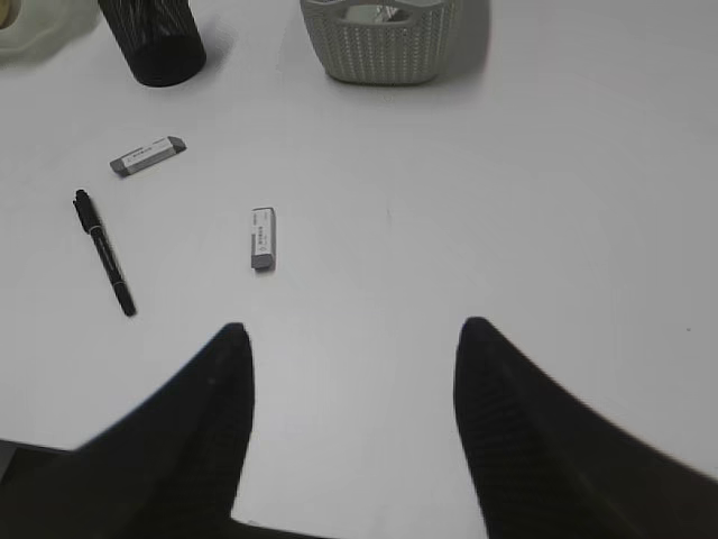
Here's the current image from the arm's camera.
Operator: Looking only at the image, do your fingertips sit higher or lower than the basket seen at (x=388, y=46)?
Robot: Lower.
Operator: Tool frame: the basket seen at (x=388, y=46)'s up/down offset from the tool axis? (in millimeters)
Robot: 34 millimetres up.
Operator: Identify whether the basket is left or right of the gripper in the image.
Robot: Right.
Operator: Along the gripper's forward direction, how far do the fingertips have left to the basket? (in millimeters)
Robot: About 406 millimetres.
